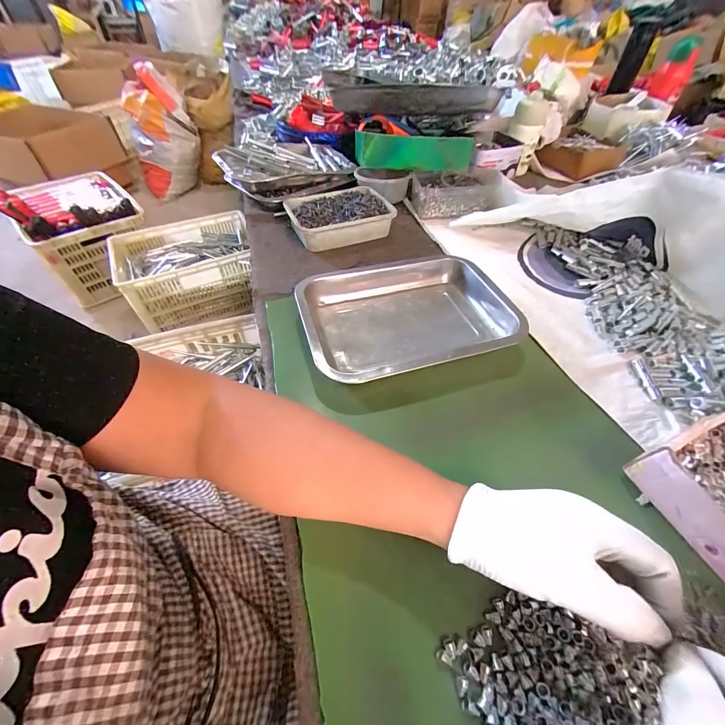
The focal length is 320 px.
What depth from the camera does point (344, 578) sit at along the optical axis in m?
0.251

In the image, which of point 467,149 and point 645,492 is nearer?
point 645,492

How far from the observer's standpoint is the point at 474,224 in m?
0.572

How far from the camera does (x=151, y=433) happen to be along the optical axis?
0.241 m

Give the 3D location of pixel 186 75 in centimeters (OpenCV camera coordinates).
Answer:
(-92.8, -151.4, 170.8)

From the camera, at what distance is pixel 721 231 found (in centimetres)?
42.0

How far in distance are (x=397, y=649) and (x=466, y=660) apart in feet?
0.152

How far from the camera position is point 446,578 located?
0.249m

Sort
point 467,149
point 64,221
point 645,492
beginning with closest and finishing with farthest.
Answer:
point 645,492
point 467,149
point 64,221

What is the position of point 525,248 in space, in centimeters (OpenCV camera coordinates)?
(28.2, -19.8, 56.1)

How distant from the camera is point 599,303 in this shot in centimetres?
46.0

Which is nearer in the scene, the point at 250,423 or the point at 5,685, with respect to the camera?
the point at 5,685

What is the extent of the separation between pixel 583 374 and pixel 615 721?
29.2 centimetres

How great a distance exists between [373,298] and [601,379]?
29.7 centimetres

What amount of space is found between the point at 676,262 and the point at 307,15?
1.627 meters

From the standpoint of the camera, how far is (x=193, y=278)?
41.48 inches

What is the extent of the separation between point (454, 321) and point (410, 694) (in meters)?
0.366

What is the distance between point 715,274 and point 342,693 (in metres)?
0.658

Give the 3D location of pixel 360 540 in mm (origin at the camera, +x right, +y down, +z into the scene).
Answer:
(-2, 145, 265)

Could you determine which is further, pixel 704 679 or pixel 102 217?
pixel 102 217

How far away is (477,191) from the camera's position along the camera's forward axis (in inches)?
23.06

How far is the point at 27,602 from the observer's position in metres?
0.158

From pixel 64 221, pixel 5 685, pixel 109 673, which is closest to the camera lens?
pixel 5 685
